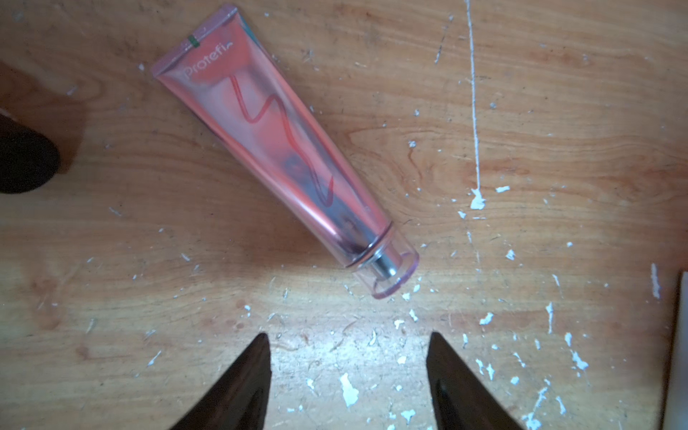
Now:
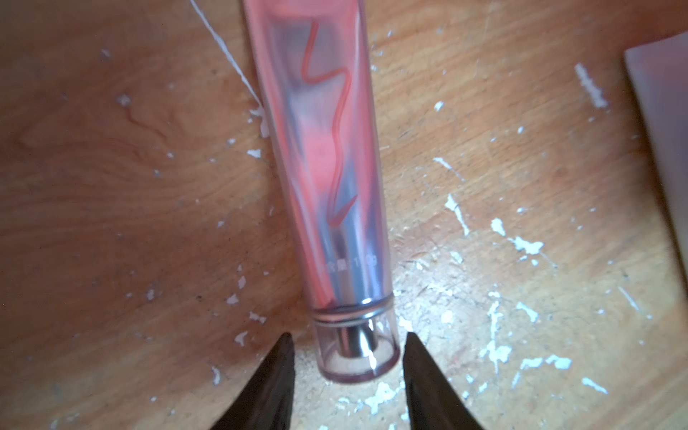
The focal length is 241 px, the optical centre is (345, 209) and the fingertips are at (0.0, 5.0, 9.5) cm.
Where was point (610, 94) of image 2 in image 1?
[663, 292]
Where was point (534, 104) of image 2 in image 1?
[620, 273]
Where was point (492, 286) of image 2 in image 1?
[548, 375]
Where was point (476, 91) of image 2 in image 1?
[592, 247]
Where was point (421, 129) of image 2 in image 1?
[554, 252]
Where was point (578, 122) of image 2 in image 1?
[639, 299]
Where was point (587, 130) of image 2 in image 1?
[642, 307]
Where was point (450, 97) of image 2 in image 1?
[577, 242]
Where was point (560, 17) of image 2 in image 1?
[656, 229]
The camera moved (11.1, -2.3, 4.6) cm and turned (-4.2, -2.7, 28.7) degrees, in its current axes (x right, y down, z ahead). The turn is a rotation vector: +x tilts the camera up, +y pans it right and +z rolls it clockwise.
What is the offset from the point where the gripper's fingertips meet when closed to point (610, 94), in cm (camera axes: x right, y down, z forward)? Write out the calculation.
Match in image 1: (663, 292)
Lens distortion: small
With the camera's turn undone = (663, 292) rotated by (4.2, 2.7, -28.7) degrees = (693, 103)
Disparity in x = 693 - 610 = 83 px
Pixels from centre = 693 - 345 = 348 px
Depth = (focal length * move right - pixels from centre * move ahead) / disparity = (241 * 11.1 - 348 * 4.6) / 83 = (2675.1 - 1600.8) / 83 = 1074.3 / 83 = 12.9 cm
Right of the camera ~ 14.2 cm
Down from the camera ~ -5.8 cm
From the fingertips = (right, down, depth) - fingertips = (14.2, -5.8, 12.9) - (0.0, 5.0, 9.5) = (14.2, -10.8, 3.4) cm
Between the fingers? no
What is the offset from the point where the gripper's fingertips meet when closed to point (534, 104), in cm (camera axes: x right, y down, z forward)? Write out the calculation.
Match in image 1: (620, 273)
Lens distortion: small
With the camera's turn undone = (620, 273) rotated by (4.2, 2.7, -28.7) degrees = (641, 108)
Disparity in x = 641 - 534 = 107 px
Pixels from centre = 641 - 345 = 296 px
Depth = (focal length * move right - pixels from centre * move ahead) / disparity = (241 * 11.1 - 296 * 4.6) / 107 = (2675.1 - 1361.6) / 107 = 1313.5 / 107 = 12.3 cm
Right of the camera ~ 9.7 cm
Down from the camera ~ -5.1 cm
From the fingertips = (right, down, depth) - fingertips = (9.7, -5.1, 12.3) - (0.0, 5.0, 9.5) = (9.7, -10.1, 2.8) cm
Between the fingers? no
